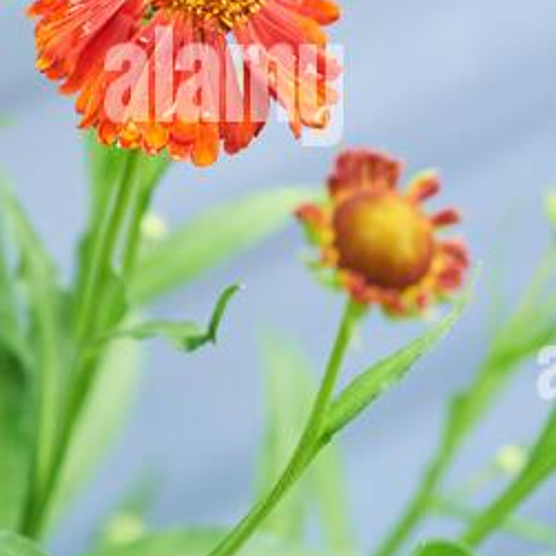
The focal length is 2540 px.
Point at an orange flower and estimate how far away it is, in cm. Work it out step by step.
Location: (187, 36)
Edges: (36, 34), (326, 40)
Size in the image = sqrt((326 - 36)^2 + (40 - 34)^2) = 290 px
Real size: about 4.1 cm
Distance from the camera = focal length * real size / size in the image = 2540 * 4.1 / 290 = 35.9 cm
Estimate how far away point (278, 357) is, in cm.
54.7
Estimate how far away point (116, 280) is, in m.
0.40
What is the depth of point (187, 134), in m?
0.34
